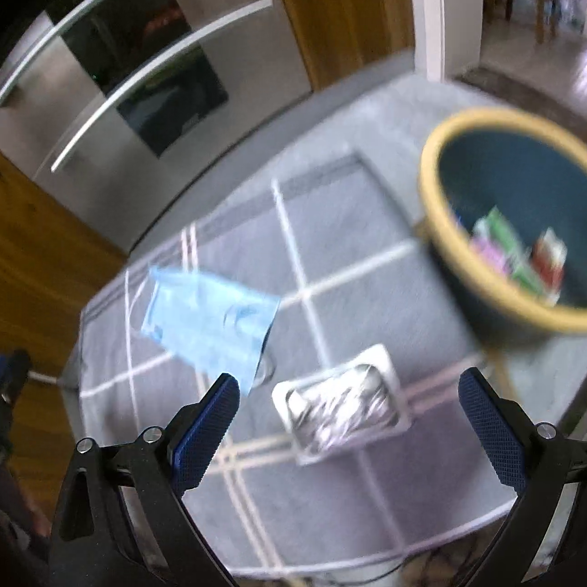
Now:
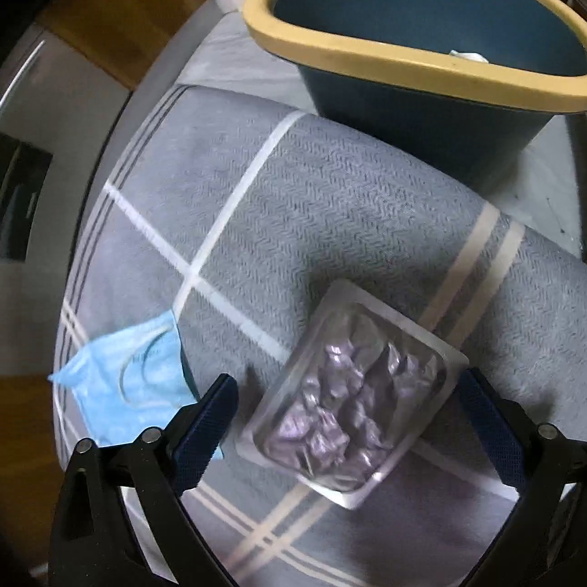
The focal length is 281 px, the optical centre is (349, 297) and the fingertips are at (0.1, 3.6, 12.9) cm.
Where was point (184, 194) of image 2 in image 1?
[326, 242]
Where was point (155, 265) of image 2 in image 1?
[283, 263]
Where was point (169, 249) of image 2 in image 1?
[299, 266]
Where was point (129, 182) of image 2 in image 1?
[293, 202]
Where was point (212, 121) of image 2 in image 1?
[367, 207]
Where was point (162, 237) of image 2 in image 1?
[297, 254]
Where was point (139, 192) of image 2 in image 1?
[296, 213]
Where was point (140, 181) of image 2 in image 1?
[301, 208]
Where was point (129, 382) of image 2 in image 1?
[223, 318]
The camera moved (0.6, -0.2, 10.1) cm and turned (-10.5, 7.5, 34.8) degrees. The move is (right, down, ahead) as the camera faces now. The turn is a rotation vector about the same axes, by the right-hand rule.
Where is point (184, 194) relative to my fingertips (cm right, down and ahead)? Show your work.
In image 1: (326, 242)
Lens distortion: too large to triangulate
Depth ≈ 13.6 cm
Right of the camera ≈ -9.7 cm
Down from the camera ≈ -6.0 cm
From the fingertips = (right, down, depth) - fingertips = (-9.7, -6.0, 13.6) - (0.1, 3.6, 12.9) = (-9.8, -9.6, 0.7) cm
If I closed now, would that point be between the fingertips? no
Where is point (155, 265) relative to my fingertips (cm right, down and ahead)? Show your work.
In image 1: (283, 263)
Lens distortion: too large to triangulate
Depth ≈ 13.8 cm
Right of the camera ≈ -11.7 cm
Down from the camera ≈ -2.0 cm
From the fingertips = (right, down, depth) - fingertips = (-11.7, -2.0, 13.8) - (0.1, 3.6, 12.9) = (-11.8, -5.6, 0.9) cm
If I closed now, would that point be between the fingertips? no
